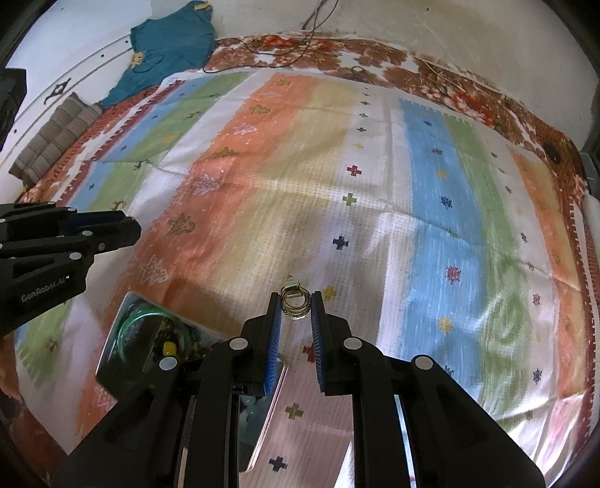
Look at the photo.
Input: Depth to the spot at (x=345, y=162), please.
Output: 11.8 inches
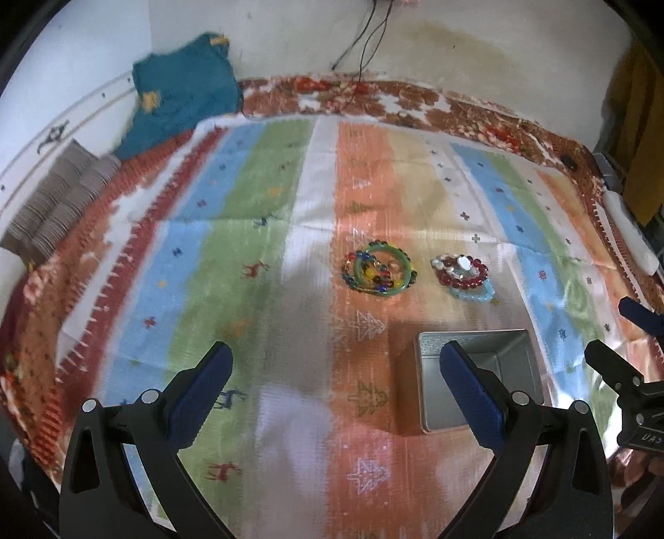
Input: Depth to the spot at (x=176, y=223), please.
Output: 13.9 inches
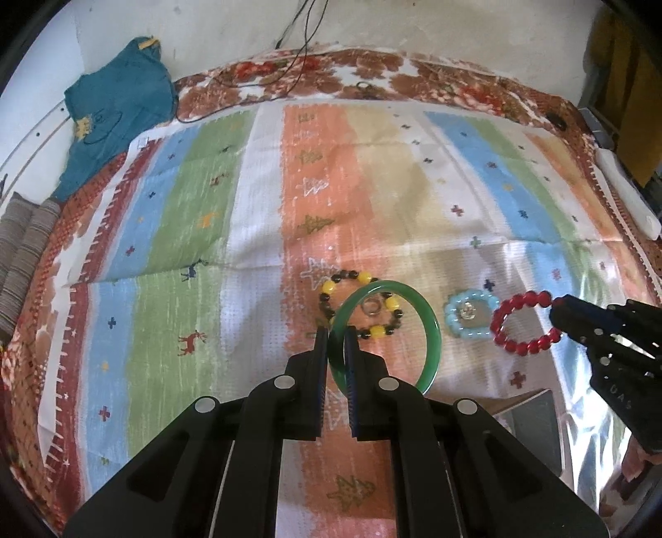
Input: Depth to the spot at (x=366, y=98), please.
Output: 19.7 inches
